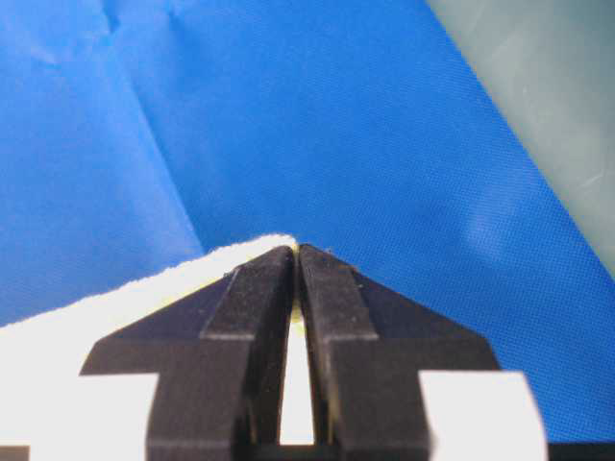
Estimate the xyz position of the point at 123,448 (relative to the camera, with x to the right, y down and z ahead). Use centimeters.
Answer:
(-2.2, 2.6, 7.8)

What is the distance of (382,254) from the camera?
0.879 feet

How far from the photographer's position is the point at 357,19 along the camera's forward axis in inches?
12.27

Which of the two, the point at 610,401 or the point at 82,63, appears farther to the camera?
the point at 82,63

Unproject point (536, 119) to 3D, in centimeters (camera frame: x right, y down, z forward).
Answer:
(10.4, -5.3, 27.8)

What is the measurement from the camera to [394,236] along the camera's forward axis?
0.889 ft

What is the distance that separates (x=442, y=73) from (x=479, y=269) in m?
0.099

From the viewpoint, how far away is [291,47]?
307 mm

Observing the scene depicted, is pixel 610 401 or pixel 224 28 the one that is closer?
pixel 610 401

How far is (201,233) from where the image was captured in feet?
0.892

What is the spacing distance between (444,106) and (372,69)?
39 mm

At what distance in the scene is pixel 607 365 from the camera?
25.1cm

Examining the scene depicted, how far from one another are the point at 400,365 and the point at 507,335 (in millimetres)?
190

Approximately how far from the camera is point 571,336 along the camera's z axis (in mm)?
255

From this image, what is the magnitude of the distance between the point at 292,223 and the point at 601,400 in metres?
0.144

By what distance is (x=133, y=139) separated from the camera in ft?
0.951

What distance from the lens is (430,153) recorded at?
285 millimetres

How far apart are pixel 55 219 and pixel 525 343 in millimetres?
207

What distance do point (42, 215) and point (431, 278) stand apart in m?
0.172

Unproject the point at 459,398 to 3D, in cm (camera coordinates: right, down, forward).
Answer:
(1.9, 2.0, 7.7)
